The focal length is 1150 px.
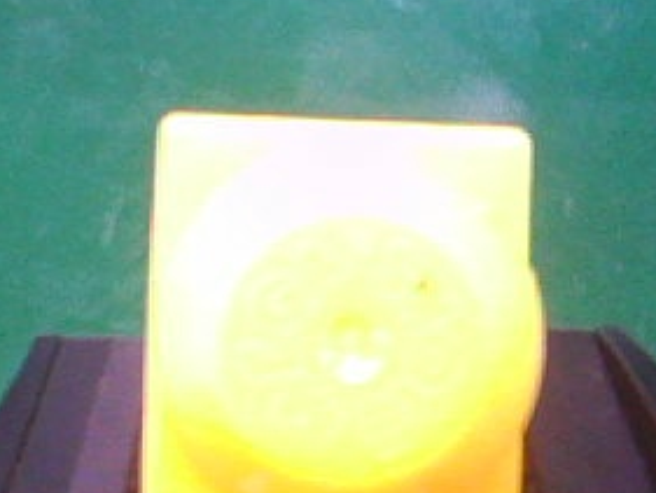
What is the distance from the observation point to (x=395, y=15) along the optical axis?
0.562 ft

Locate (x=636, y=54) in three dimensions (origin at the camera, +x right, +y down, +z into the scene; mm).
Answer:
(46, -29, 171)

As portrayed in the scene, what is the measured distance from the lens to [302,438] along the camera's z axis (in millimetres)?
86

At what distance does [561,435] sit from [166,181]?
0.04 metres

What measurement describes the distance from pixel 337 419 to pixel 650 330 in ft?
0.32

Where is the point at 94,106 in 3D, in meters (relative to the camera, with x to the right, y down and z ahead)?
(-0.035, -0.021, 0.171)

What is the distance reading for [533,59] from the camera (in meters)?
0.17

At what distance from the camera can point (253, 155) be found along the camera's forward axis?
99 millimetres

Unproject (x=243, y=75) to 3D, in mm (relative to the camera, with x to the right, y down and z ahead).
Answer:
(-13, -25, 171)

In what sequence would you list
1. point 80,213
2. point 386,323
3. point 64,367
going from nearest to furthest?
point 386,323 → point 64,367 → point 80,213

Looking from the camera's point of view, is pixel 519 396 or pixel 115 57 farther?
pixel 115 57

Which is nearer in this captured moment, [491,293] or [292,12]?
[491,293]

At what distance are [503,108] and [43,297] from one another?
73mm

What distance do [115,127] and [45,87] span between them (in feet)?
0.04

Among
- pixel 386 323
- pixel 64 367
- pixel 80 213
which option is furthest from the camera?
pixel 80 213

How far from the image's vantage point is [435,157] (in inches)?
3.86

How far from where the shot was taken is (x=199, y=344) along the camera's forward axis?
85mm

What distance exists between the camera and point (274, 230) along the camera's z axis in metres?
0.09

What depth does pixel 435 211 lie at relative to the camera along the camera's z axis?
88mm

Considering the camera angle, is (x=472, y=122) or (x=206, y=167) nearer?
(x=206, y=167)

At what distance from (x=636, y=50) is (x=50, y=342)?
0.10m

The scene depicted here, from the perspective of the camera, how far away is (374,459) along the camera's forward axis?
8.6cm
